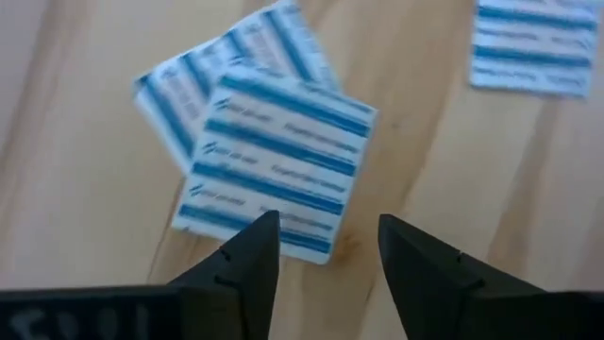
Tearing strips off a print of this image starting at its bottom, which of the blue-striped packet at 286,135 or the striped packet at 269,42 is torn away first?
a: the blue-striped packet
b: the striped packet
a
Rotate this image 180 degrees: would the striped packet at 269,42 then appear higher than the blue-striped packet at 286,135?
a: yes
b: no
b
